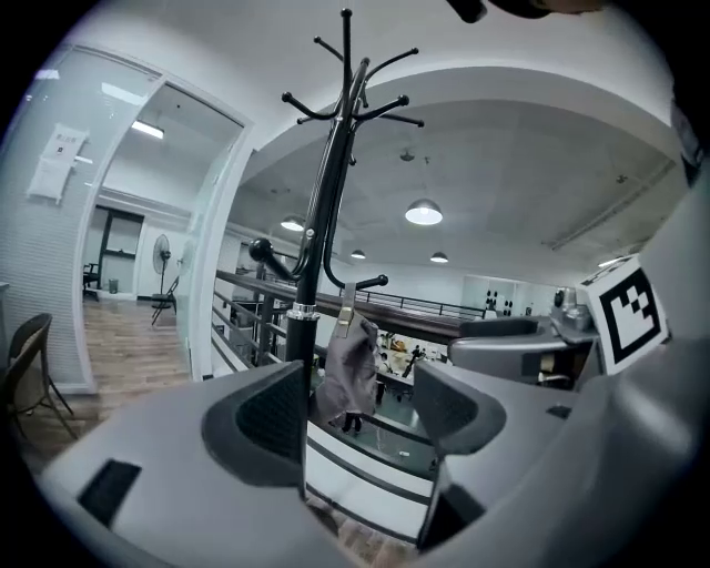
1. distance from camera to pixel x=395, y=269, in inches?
246.2 inches or so.
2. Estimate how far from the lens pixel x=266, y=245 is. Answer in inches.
About 5.2 inches from the camera.
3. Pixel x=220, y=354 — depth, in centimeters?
Its depth is about 127.0 centimeters.
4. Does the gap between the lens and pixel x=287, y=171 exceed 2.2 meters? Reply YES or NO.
YES
